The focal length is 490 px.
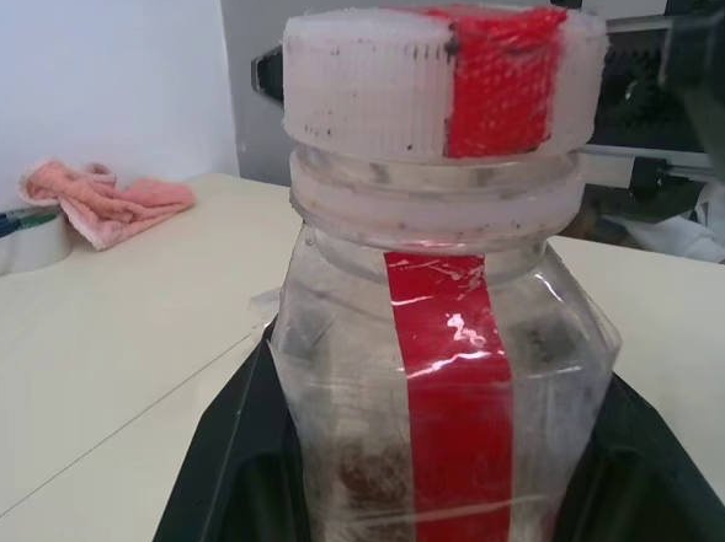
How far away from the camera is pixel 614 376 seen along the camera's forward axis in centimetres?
7.2

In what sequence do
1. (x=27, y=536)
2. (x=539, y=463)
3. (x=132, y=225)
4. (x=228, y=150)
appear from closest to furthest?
(x=539, y=463)
(x=27, y=536)
(x=132, y=225)
(x=228, y=150)

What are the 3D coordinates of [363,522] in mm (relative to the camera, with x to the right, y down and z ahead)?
(0, 33, 63)

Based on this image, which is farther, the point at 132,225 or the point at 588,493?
the point at 132,225

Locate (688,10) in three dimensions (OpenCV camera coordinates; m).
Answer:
(0.057, -0.046, 0.084)

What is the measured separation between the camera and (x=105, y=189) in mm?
618

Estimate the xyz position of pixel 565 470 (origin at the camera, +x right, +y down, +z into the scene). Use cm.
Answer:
(2.6, 2.6, 6.2)

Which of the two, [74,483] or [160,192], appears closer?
[74,483]

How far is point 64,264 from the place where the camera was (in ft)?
1.787

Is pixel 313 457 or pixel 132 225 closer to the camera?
pixel 313 457

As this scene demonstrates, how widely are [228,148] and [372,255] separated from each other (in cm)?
88.3

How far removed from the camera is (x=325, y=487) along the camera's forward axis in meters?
0.064

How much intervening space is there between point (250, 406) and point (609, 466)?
47 mm

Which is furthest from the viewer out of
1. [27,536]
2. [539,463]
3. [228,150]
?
[228,150]

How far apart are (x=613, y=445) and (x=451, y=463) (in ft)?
0.070

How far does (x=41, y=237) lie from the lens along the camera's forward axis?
54.0 centimetres

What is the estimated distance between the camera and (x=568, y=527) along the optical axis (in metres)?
0.065

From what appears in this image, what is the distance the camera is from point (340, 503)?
64 mm

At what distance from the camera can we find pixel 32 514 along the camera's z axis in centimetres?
25.8

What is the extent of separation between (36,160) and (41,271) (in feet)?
0.561

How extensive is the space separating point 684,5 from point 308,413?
0.309 ft

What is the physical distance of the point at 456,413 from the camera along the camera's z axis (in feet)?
0.181

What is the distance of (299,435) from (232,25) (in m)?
0.859
